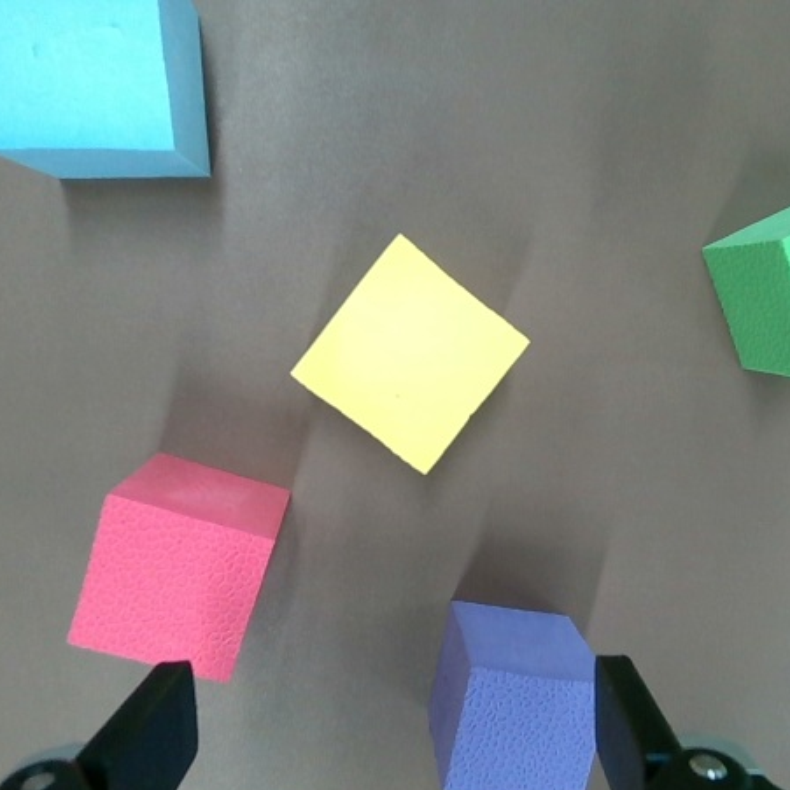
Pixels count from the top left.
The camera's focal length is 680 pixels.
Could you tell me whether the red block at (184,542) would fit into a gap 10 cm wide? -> Yes
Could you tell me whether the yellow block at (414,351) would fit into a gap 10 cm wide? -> Yes
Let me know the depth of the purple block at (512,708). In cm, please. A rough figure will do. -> Roughly 27 cm
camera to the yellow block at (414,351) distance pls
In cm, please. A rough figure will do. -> Roughly 24 cm
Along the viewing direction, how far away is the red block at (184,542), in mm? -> Roughly 241 mm
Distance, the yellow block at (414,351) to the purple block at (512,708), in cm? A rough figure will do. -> Roughly 15 cm
